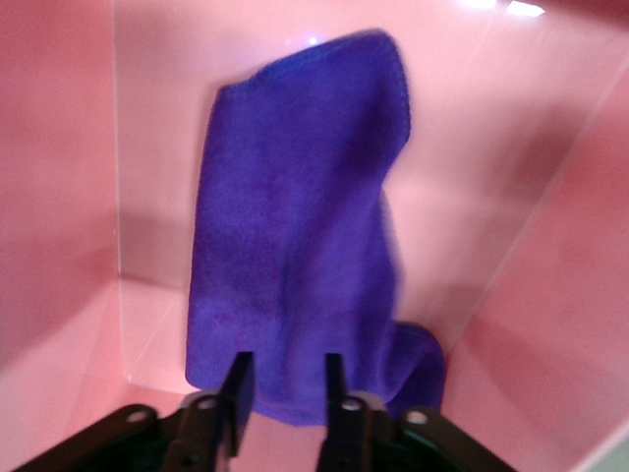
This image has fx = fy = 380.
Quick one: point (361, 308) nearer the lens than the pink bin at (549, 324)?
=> no
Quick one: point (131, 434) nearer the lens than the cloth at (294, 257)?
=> yes
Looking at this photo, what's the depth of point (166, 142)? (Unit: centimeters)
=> approximately 18.4cm
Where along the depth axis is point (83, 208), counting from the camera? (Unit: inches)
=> approximately 6.9in
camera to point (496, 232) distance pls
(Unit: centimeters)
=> approximately 20.4cm
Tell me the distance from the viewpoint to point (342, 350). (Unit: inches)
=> approximately 8.7in
